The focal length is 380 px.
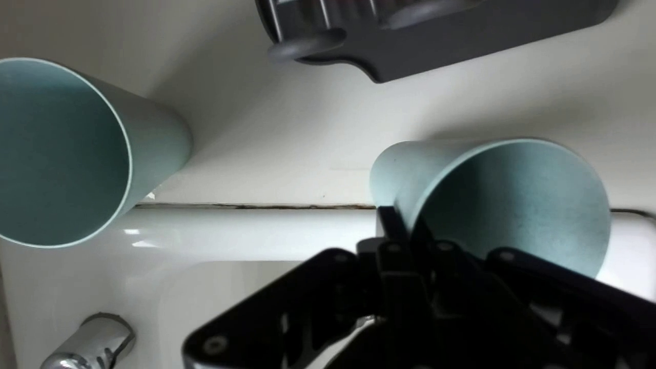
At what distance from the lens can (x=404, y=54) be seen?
270 millimetres

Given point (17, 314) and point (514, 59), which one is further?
point (17, 314)

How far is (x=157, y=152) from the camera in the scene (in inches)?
8.49

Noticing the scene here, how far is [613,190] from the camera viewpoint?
12.11 inches

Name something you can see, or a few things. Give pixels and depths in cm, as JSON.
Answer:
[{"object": "dark dish rack", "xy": [435, 31], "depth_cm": 26.0}, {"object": "light blue cup", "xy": [538, 205], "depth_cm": 17.6}]

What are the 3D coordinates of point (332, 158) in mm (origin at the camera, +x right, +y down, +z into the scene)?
(1, -23, 301)

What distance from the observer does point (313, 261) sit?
0.118 meters

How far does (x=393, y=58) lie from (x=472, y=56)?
62mm

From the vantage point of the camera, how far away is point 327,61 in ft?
0.864

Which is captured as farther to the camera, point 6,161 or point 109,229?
point 109,229

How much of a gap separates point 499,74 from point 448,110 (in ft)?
0.154

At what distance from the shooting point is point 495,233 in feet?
0.645

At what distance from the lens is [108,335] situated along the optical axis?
309 mm

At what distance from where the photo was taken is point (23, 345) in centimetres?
32.4

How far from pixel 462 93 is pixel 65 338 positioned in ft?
1.275

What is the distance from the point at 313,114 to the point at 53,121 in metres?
0.169

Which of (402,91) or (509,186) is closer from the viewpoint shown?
(509,186)

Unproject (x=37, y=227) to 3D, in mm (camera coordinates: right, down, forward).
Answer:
(-149, 21, 191)
